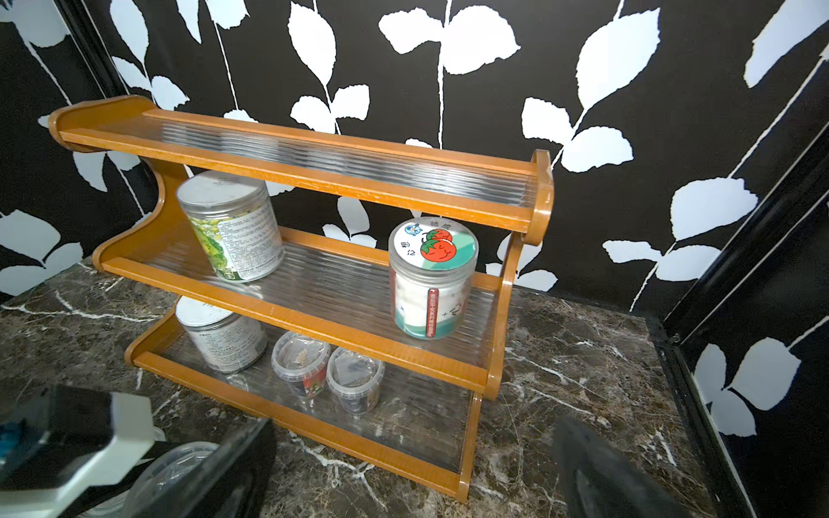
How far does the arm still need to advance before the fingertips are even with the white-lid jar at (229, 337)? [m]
approx. 0.231 metres

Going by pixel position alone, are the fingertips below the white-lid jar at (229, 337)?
yes

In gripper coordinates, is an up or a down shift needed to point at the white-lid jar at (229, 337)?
down

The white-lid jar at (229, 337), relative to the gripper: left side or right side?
left

